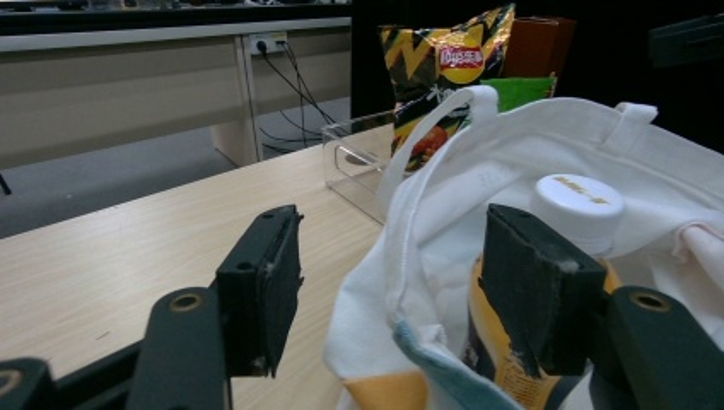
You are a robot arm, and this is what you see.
(1) In this picture, how far from the camera is point [497, 233]? Tell me briefly.
Solution: Approximately 0.093 m.
(2) What's farther from the viewpoint: point [613, 118] or point [246, 347]? Tell me briefly.
Solution: Point [613, 118] is deeper.
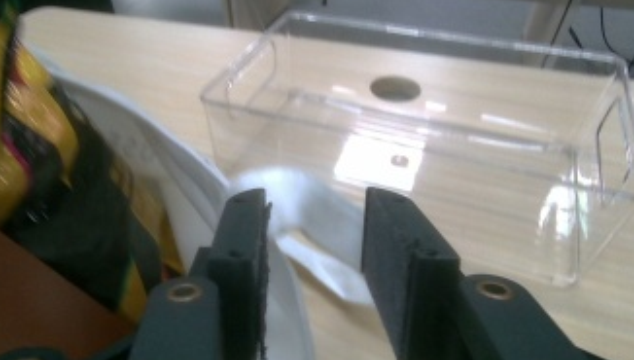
(3) In this picture, how far from the camera is point [43, 166]? Tell me briefly.
Solution: Approximately 0.125 m.
(4) What's farther from the viewpoint: point [316, 71] or point [230, 162]? Tell me briefly.
Solution: Point [316, 71] is deeper.
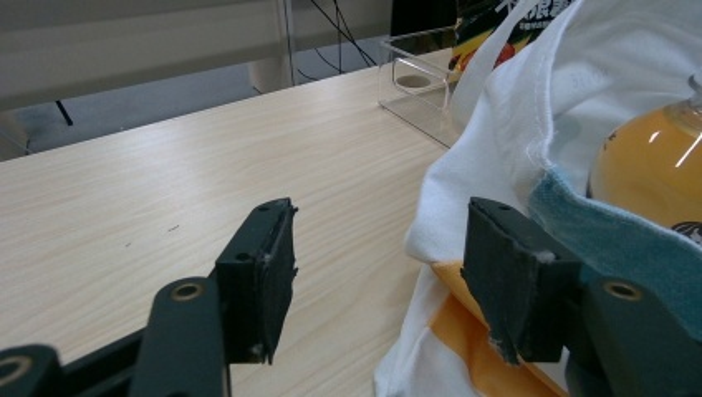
(5) In this picture, how far from the camera is point [439, 358]? Tell me briefly.
Solution: Approximately 0.174 m.
(6) What's farther from the viewpoint: point [567, 66] or point [581, 144]? Tell me briefly.
Solution: Point [581, 144] is deeper.
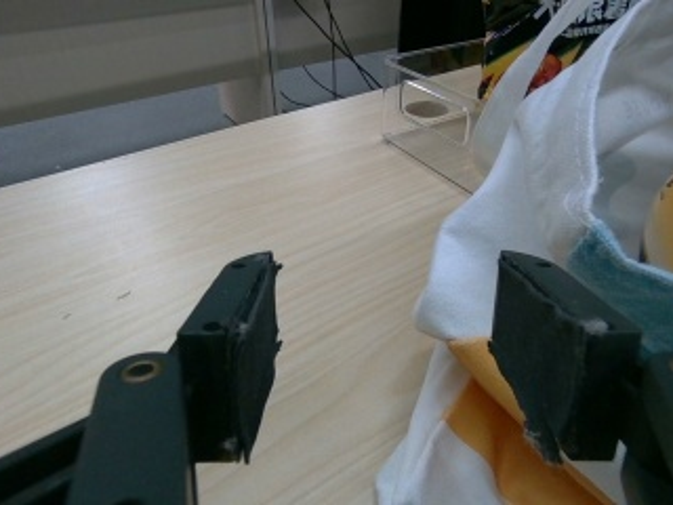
(7) In this picture, how far from the camera is point [99, 285]? Tell me briefly.
Solution: Approximately 0.294 m.
(8) What's farther from the viewpoint: point [22, 186] or point [221, 232]? Tell me briefly.
Solution: Point [22, 186] is deeper.
